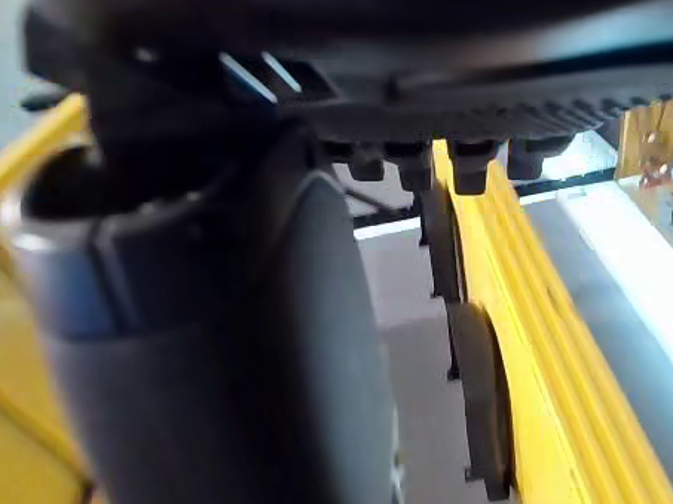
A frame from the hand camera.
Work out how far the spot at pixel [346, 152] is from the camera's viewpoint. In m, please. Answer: 0.112
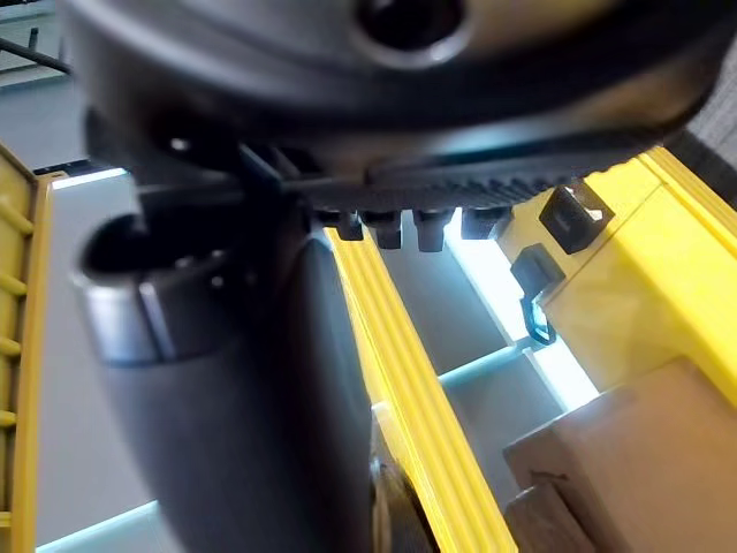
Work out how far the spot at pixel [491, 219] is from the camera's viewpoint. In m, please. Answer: 0.120
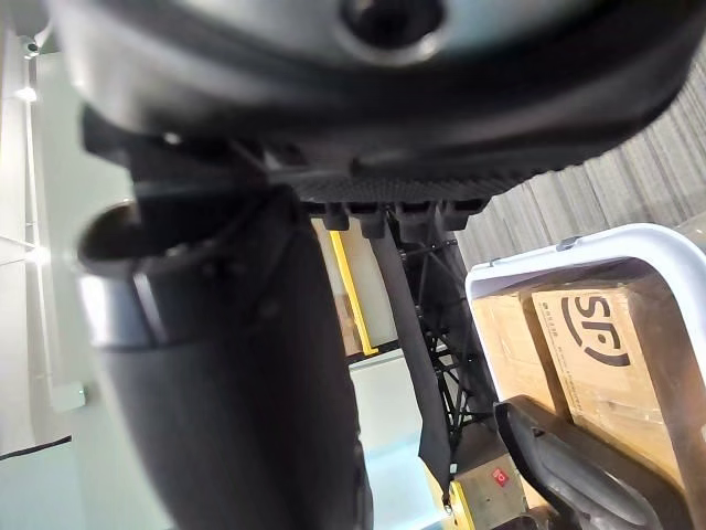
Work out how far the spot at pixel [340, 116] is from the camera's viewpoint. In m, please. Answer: 0.048
